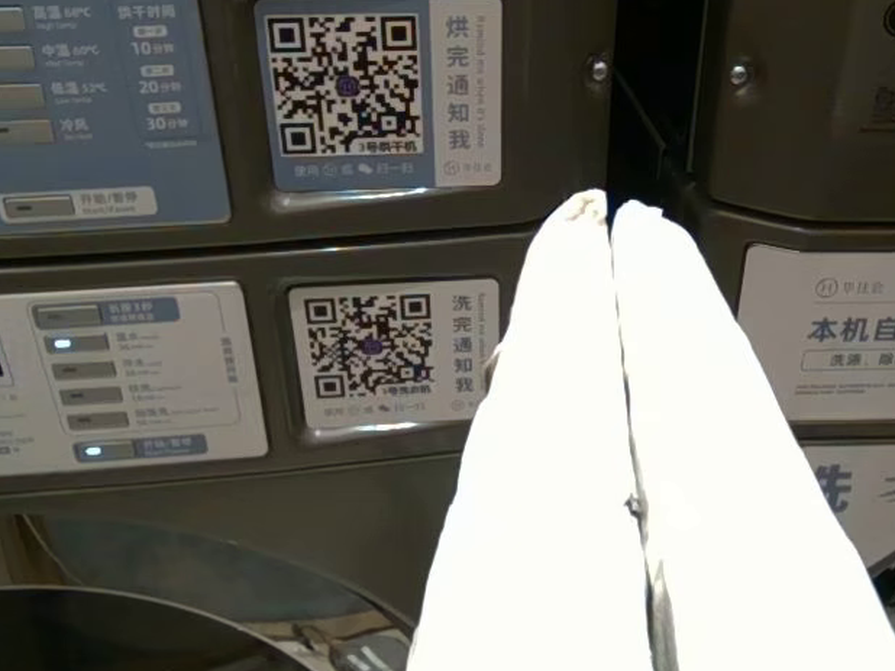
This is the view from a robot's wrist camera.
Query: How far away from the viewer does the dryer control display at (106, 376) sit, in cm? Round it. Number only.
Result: 45
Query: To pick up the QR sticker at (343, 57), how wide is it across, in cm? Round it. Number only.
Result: 6
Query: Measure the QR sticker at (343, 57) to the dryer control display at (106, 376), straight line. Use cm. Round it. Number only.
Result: 19
